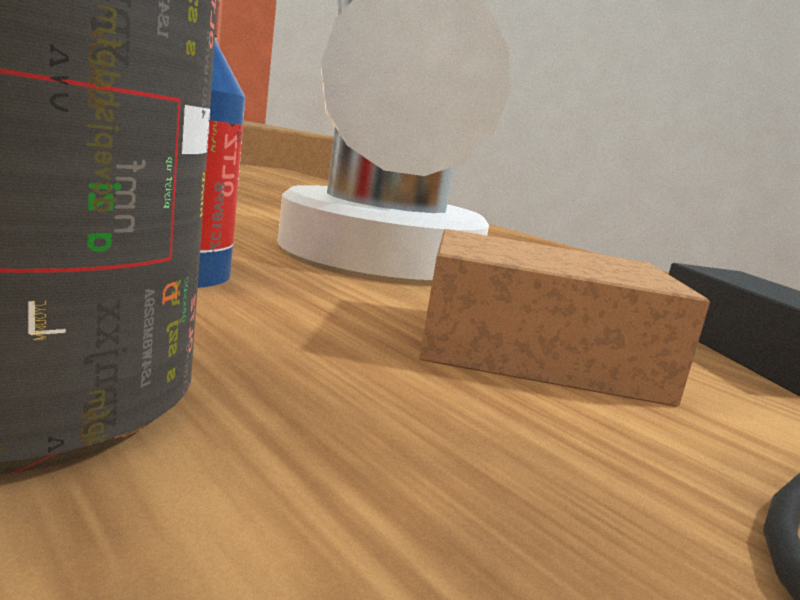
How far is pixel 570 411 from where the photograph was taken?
0.606ft

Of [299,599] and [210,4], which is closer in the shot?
[299,599]

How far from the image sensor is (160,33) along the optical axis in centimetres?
10.7

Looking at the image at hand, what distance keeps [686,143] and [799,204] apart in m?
0.47

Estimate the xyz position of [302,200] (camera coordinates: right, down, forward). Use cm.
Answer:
(-5.1, -5.2, 31.9)

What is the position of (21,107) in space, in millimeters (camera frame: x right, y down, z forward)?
(-58, -30, 94)

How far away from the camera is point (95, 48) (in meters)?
0.10

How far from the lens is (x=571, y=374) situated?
20.2 cm

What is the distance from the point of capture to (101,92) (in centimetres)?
10.1

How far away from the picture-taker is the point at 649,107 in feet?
8.00

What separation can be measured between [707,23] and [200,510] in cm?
273.8

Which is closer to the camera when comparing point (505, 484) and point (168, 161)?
point (168, 161)

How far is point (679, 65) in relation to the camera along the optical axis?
2372mm

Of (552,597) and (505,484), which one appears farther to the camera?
(505,484)

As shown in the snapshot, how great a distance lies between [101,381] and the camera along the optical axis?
11.5 cm

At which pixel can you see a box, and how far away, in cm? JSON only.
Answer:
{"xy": [561, 317], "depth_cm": 19.8}

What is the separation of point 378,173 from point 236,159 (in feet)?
0.29

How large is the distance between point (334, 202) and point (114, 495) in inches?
8.62
